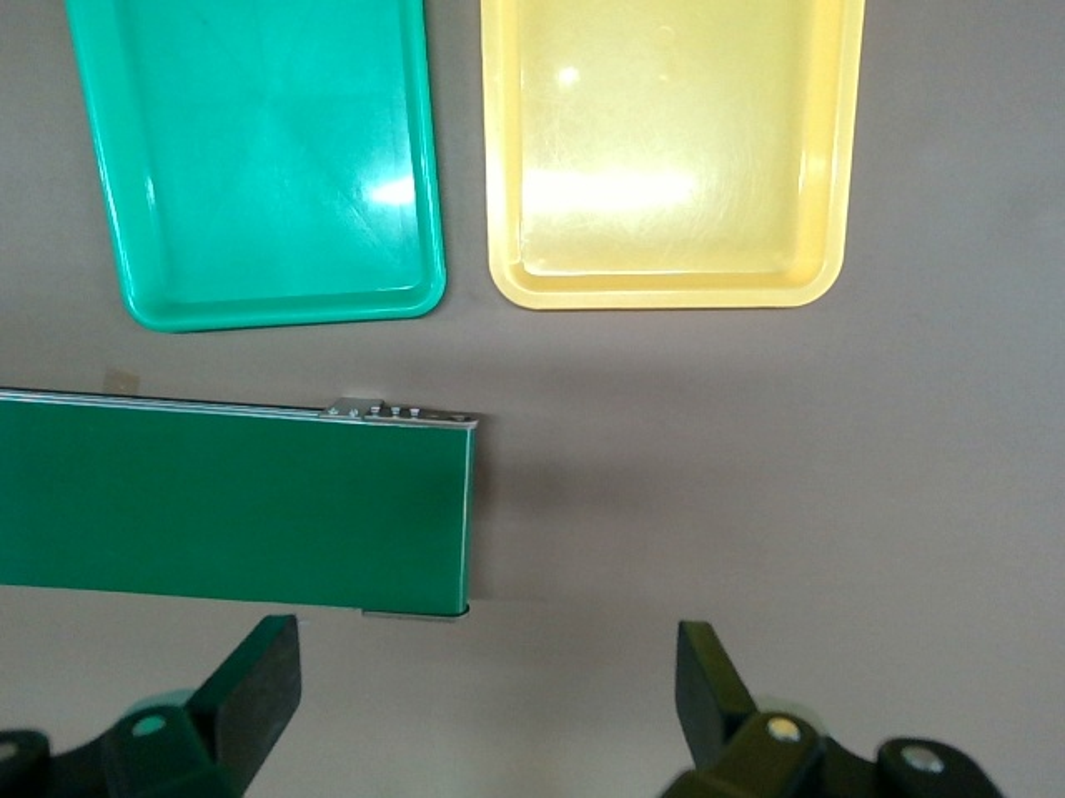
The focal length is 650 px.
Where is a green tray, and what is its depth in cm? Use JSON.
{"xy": [260, 125], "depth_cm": 49.1}
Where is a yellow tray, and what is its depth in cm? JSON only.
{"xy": [671, 137], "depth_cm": 48.6}
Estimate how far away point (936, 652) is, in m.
0.570
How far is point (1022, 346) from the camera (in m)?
0.513
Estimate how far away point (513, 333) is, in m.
0.520
